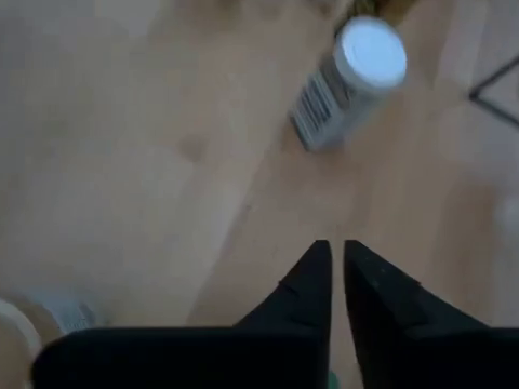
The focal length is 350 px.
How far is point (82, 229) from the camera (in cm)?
23.3
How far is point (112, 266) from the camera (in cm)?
23.4
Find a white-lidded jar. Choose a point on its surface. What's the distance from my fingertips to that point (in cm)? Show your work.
Where the fingertips would meet: pixel (339, 254), depth: about 10.9 cm
White-lidded jar: pixel (360, 74), depth: about 20.7 cm
Forward = object depth - fingertip depth = 20.7 - 10.9 = 9.8 cm
Right of the fingertips: about 2.2 cm
Down from the fingertips: about -9.0 cm
Distance = sqrt(forward^2 + right^2 + down^2) = sqrt(9.8^2 + 2.2^2 + (-9.0)^2) = 13.5 cm
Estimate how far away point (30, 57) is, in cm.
25.1
